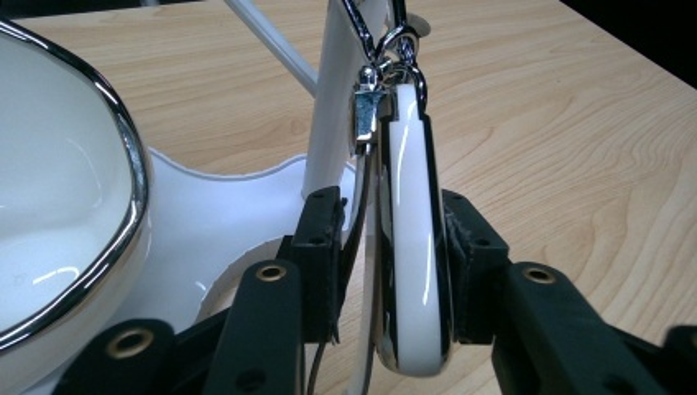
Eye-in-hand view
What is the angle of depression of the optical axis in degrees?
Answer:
53 degrees
